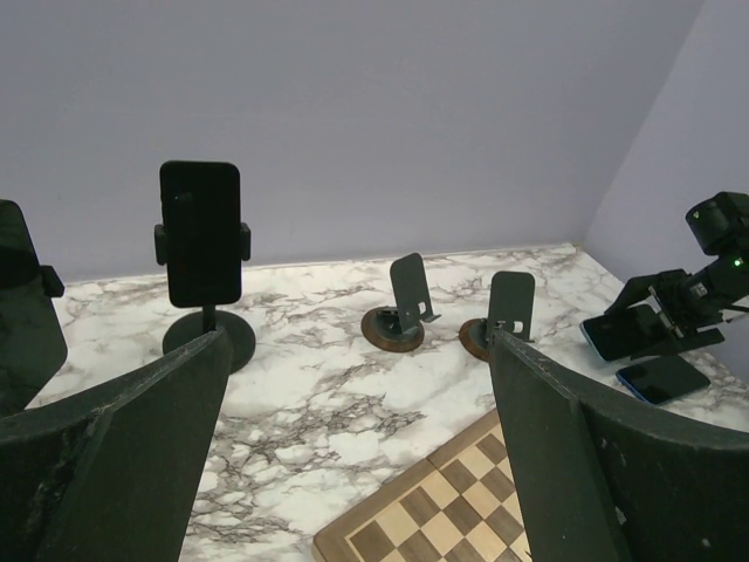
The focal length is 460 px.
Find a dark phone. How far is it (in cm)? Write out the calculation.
Position in the image: (199, 190)
Endpoints: (199, 161), (201, 305)
Apparent size = √((201 - 199)² + (305 - 161)²) = 144 px
True size ≈ 14.5 cm
Depth = focal length × true size / apparent size = 460 × 14.5 / 144 = 46.3 cm
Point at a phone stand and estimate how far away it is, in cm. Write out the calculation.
Position in the image: (393, 328)
Endpoints: (384, 349), (424, 274)
Apparent size = √((424 - 384)² + (349 - 274)²) = 85 px
True size ≈ 11.9 cm
Depth = focal length × true size / apparent size = 460 × 11.9 / 85 = 64.4 cm
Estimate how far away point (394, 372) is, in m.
0.609
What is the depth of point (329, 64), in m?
0.605
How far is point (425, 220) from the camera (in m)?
0.829
